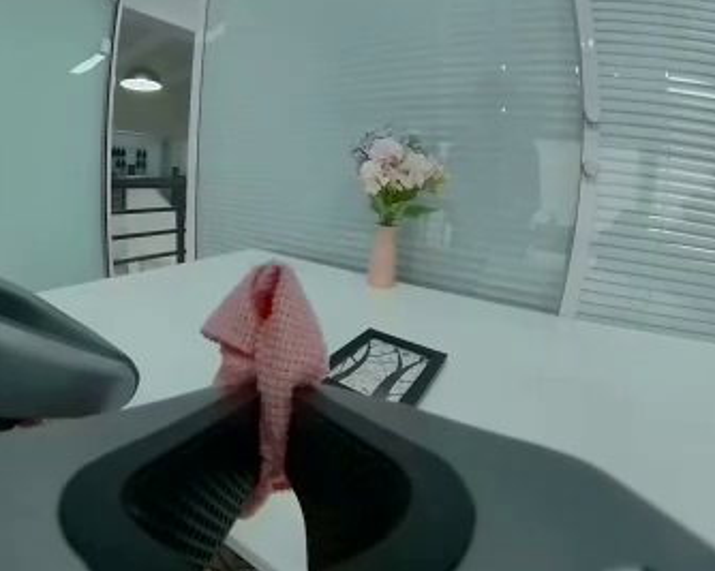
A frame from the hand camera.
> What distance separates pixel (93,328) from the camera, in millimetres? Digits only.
347
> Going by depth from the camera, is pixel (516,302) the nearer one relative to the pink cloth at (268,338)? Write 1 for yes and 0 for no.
0
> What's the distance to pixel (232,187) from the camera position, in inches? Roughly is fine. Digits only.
36
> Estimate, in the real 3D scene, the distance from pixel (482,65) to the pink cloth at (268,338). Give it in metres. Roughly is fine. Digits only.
0.71
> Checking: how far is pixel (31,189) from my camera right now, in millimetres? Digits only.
978
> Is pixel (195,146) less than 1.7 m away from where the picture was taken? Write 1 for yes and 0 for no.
1
